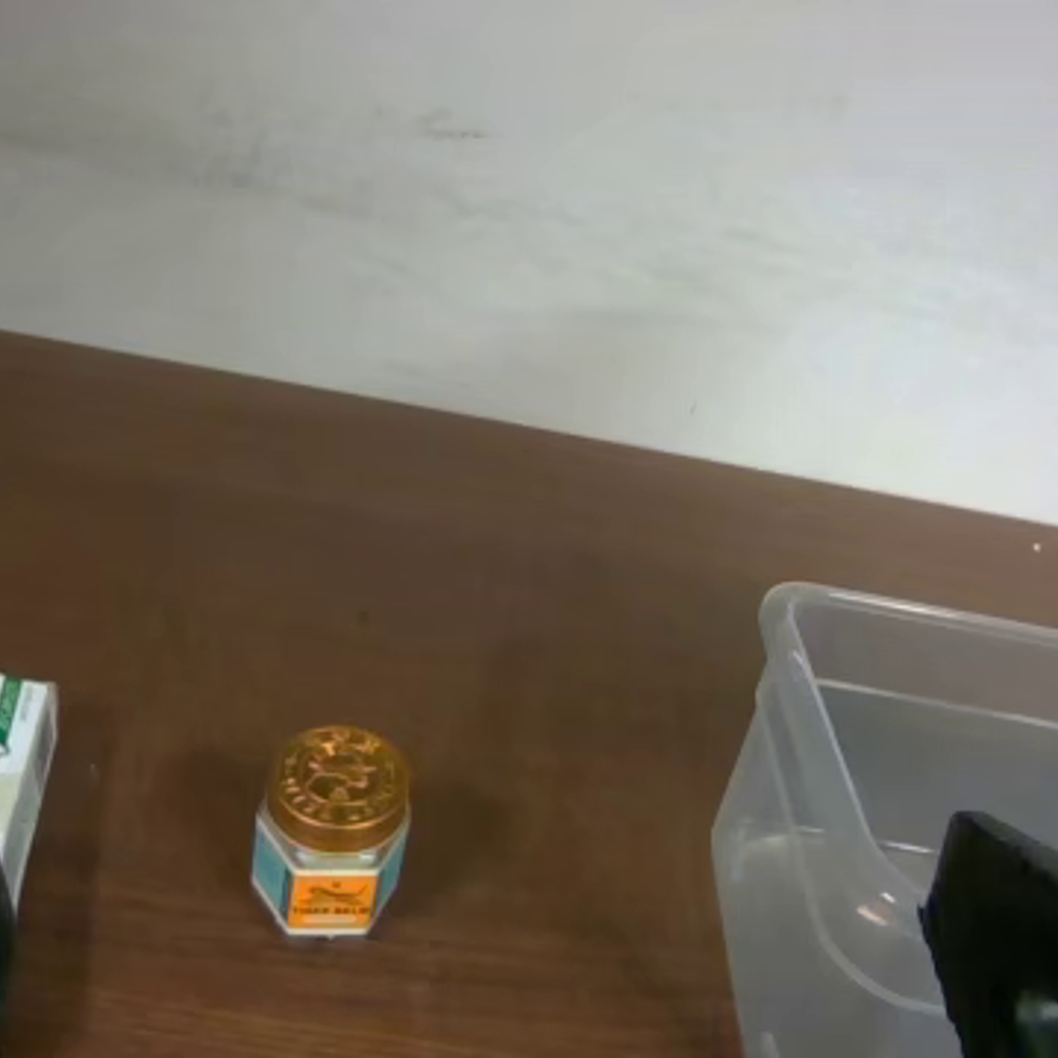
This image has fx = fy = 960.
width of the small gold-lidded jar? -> 40 millimeters
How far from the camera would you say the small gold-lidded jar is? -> 255 millimeters
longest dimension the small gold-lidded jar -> 59 millimeters
